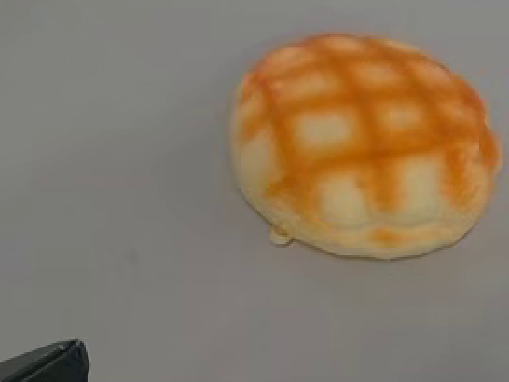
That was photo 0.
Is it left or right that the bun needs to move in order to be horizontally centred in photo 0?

left

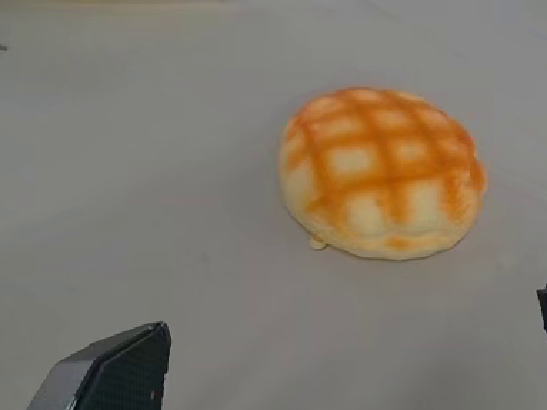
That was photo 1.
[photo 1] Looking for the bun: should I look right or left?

right

